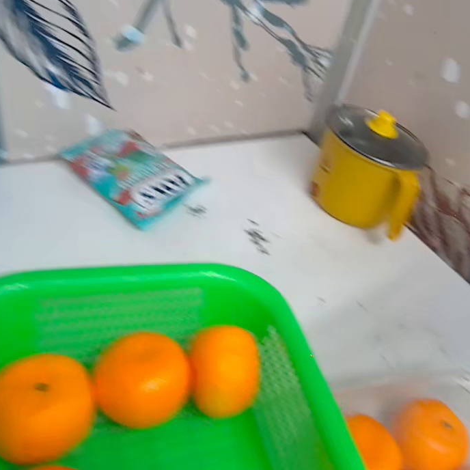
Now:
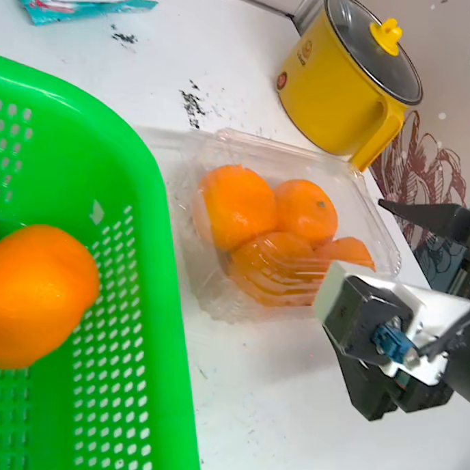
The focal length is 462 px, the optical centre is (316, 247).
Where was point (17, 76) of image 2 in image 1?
[163, 276]
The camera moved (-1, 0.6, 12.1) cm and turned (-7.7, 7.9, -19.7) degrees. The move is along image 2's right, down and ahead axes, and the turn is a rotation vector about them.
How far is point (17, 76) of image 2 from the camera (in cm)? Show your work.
Same point in image 1: (163, 276)
Lens distortion: small, but non-square pixels can throw off triangulation
Estimated depth ~ 26.1 cm
